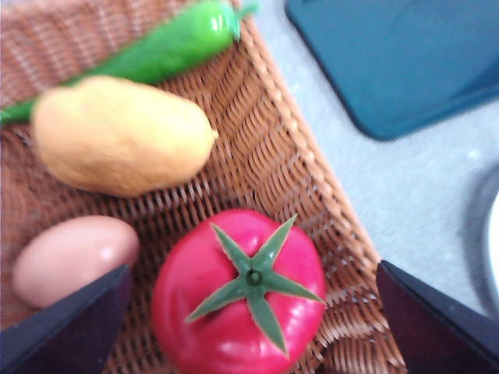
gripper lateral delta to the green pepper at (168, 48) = left 2.2 inches
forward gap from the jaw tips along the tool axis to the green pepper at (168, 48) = 5.2 inches
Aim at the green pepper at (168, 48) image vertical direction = up
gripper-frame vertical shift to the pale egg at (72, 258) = down 0.9 inches
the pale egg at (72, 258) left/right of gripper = left
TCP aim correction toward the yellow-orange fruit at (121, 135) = left 2.8 inches / up 1.3 inches
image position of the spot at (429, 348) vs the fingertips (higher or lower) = lower
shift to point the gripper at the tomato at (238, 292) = left 0.3 inches / down 0.8 inches
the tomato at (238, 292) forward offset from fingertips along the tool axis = 0.6 inches
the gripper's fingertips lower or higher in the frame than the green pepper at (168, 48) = lower
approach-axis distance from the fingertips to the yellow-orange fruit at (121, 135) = 3.0 inches
